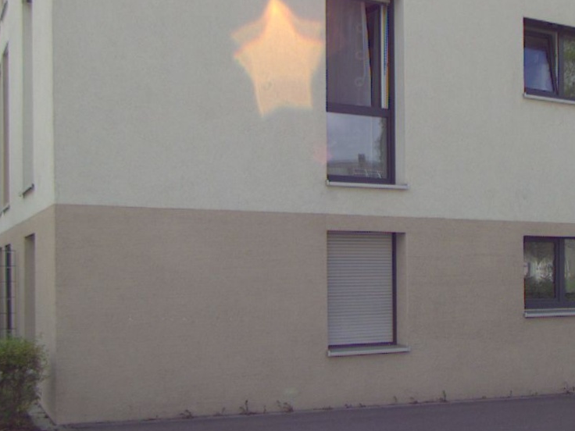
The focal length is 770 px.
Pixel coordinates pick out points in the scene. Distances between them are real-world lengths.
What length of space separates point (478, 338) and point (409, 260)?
58.1 inches

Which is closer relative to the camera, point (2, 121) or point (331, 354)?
point (331, 354)

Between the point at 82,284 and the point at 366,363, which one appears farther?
the point at 366,363

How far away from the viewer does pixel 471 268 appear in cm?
982

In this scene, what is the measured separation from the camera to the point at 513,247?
33.3 feet

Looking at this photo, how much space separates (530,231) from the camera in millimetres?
10587

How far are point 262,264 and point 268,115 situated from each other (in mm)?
1601

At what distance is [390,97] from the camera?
9.67 meters

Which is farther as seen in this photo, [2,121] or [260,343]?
[2,121]

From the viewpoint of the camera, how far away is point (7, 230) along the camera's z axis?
35.2ft

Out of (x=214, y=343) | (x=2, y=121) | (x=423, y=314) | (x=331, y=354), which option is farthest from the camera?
(x=2, y=121)

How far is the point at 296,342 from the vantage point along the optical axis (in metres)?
8.68

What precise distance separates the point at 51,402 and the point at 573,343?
23.0ft

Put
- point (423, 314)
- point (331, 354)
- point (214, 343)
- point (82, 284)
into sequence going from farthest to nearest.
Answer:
1. point (423, 314)
2. point (331, 354)
3. point (214, 343)
4. point (82, 284)

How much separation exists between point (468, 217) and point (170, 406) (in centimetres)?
442

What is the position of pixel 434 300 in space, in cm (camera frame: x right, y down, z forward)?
(185, 102, 954)

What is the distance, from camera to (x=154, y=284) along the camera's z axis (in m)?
8.05

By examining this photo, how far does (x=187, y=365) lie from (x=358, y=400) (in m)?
2.13

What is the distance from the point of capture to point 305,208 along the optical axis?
8839mm

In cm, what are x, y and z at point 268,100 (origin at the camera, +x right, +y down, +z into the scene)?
(-20, -123, 873)

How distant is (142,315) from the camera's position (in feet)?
26.2

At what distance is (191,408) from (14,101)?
14.7 feet

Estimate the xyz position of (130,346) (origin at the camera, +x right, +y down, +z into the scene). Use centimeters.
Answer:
(-160, 129, 791)
